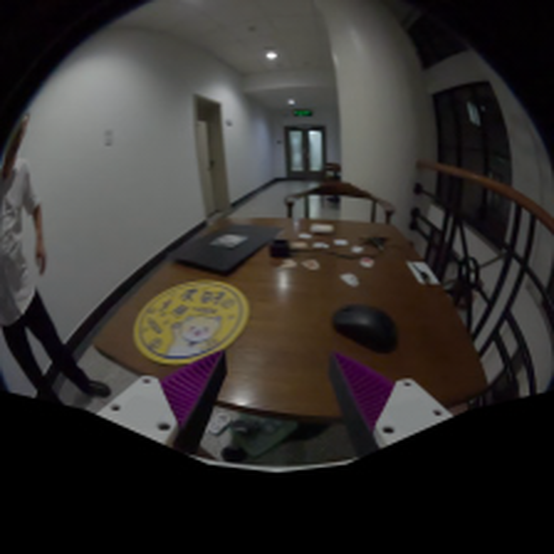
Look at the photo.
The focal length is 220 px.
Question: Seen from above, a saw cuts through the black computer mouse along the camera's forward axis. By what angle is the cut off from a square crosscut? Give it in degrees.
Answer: 41 deg

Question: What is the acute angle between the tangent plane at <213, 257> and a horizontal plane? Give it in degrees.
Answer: 3 deg

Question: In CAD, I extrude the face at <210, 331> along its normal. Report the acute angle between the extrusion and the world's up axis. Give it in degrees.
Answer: 0 deg

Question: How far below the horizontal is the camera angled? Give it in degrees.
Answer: 32 deg

